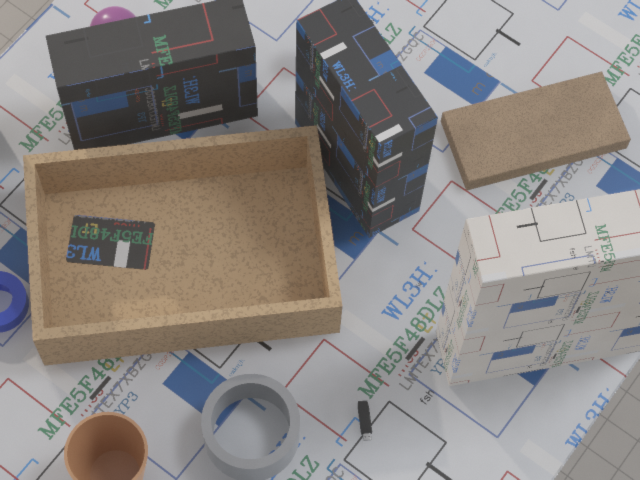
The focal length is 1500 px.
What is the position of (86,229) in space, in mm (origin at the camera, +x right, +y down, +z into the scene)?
(-244, -11, 1566)

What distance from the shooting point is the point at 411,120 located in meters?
1.391

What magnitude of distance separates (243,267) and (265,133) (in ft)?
0.461

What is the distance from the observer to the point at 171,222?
1.573 meters

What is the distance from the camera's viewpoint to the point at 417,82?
165.0cm

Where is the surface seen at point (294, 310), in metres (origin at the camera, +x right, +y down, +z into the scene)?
(-0.025, 0.069, 1.459)

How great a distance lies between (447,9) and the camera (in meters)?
1.688

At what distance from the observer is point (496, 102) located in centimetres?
161.5

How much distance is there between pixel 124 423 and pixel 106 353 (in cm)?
11.0

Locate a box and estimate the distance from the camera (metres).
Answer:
[363,114], 1.392 metres

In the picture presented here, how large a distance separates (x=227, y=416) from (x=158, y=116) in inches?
12.75

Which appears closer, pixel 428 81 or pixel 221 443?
pixel 221 443

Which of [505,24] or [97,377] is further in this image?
[505,24]

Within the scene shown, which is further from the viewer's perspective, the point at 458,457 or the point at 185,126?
the point at 185,126

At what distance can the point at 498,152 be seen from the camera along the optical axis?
1.591 m

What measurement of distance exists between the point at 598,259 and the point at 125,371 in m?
0.508

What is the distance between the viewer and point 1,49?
2457mm

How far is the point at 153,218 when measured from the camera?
1.574 meters
